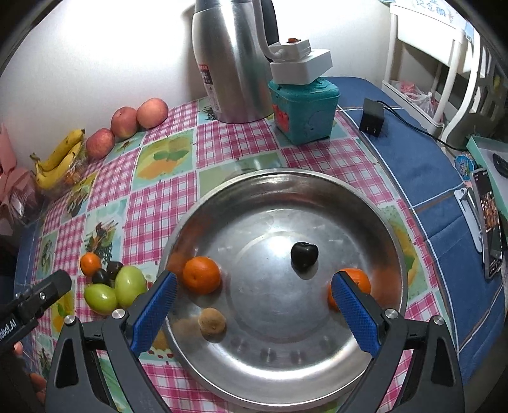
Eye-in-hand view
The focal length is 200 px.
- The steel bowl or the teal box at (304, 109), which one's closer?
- The steel bowl.
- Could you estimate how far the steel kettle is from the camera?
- Looks like 21.2cm.
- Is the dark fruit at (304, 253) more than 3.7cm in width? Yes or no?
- no
